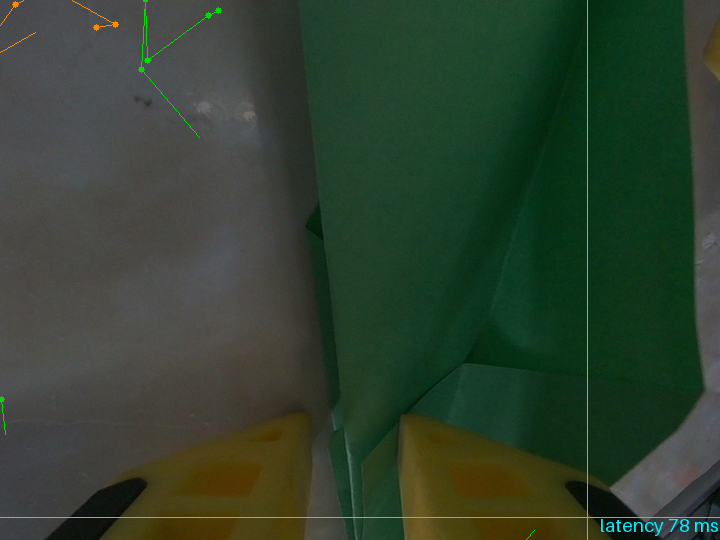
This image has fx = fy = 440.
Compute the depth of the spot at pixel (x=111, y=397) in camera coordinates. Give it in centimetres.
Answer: 7.1 cm
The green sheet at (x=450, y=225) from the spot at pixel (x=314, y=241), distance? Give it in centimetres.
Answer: 2.7 cm
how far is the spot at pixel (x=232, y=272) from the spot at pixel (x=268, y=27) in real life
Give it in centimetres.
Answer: 3.9 cm
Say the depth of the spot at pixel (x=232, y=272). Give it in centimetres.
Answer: 7.5 cm
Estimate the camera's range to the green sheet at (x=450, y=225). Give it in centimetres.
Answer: 8.8 cm
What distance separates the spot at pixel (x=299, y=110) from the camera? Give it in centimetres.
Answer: 7.3 cm
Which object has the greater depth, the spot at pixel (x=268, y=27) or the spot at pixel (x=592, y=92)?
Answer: the spot at pixel (x=592, y=92)
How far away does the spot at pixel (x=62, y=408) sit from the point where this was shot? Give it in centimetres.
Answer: 6.8 cm
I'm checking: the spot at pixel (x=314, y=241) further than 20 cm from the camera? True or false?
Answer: false
